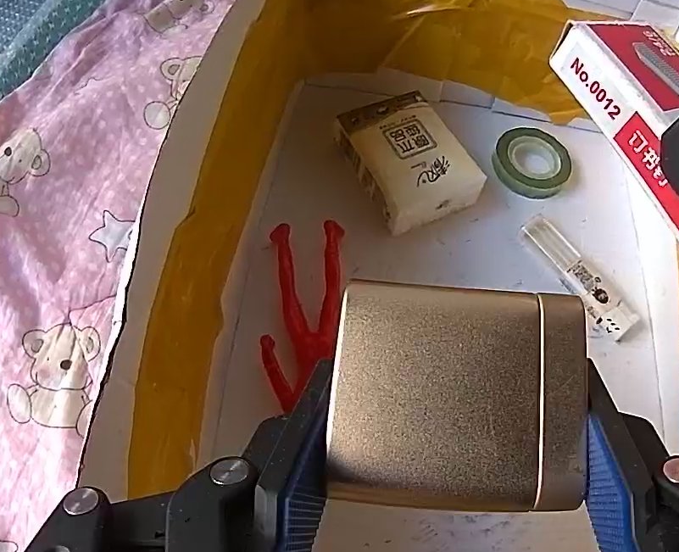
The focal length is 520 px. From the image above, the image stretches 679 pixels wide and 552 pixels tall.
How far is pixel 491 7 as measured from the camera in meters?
0.250

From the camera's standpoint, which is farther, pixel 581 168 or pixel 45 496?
pixel 581 168

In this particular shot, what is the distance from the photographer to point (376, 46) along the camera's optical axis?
28.7 cm

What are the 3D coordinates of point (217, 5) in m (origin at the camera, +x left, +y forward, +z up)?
(0.106, 0.366, 0.208)

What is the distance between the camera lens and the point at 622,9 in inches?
8.99

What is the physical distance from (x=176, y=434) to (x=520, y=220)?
21.2cm

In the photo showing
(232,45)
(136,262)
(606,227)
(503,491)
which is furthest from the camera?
(606,227)

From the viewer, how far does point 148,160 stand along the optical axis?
0.293 metres

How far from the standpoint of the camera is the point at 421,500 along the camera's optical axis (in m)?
0.094

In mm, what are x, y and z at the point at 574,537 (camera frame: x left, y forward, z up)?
(-101, 202, -124)

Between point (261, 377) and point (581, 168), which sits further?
point (581, 168)

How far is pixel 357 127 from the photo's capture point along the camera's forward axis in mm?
279

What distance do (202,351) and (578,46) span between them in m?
0.174

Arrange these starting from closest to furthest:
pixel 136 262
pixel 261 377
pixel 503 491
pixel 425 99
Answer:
pixel 503 491 < pixel 136 262 < pixel 261 377 < pixel 425 99

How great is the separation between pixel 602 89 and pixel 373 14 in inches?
7.87

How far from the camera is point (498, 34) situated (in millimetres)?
266

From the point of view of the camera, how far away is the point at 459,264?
267 millimetres

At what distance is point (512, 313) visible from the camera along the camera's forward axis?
0.101m

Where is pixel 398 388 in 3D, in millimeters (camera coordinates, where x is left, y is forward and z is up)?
(-11, 99, -22)

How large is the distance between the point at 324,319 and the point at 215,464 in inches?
6.25

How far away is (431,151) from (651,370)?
16.8 cm

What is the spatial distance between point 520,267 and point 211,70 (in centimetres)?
18.5

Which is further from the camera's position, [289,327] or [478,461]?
[289,327]
